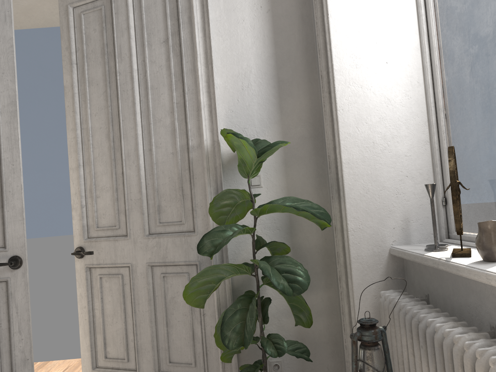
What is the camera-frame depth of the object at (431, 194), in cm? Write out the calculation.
Edges: (435, 183), (435, 251)
Real size across the view ~ 31.3 cm
Apparent size = 251 - 183 = 68 px
Focal length ~ 430 px
Depth = focal length * real size / apparent size = 430 * 31.3 / 68 = 197.9 cm
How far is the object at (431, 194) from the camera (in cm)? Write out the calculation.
Edges: (435, 183), (435, 251)
Real size across the view ~ 29.6 cm
Apparent size = 251 - 183 = 68 px
Depth = focal length * real size / apparent size = 430 * 29.6 / 68 = 187.2 cm
